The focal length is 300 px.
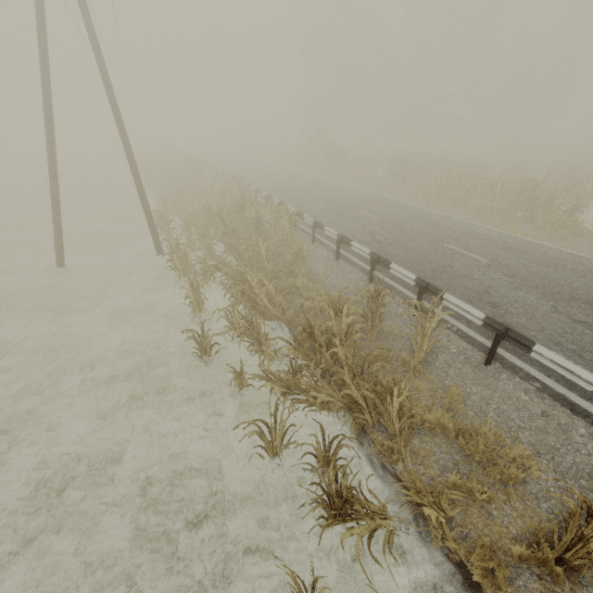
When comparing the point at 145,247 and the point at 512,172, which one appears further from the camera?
the point at 512,172

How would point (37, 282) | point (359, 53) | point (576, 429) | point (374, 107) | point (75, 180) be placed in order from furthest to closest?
point (374, 107), point (359, 53), point (75, 180), point (37, 282), point (576, 429)

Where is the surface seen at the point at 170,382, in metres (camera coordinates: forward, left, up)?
(7.25, 3.09, -2.10)

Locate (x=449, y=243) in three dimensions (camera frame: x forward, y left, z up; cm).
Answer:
(1153, -596, 207)

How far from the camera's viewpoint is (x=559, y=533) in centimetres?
379

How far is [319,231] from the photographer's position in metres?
13.5

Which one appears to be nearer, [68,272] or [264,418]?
[264,418]

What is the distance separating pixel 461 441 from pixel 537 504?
116cm

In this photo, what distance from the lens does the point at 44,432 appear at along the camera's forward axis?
20.2 ft

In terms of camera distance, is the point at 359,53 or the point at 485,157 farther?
the point at 359,53

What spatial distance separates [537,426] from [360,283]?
222 inches

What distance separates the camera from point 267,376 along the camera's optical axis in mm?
5668

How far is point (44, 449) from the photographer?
5.83 m

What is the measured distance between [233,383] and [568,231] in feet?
48.2

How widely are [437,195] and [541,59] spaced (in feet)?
102

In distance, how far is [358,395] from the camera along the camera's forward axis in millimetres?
4719

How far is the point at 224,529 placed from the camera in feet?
15.1

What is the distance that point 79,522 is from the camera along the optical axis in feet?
15.6

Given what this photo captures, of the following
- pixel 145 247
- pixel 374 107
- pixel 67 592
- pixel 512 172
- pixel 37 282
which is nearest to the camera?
pixel 67 592

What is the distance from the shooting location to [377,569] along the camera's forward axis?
4129 millimetres

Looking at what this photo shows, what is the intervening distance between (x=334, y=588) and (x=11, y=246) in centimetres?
2038
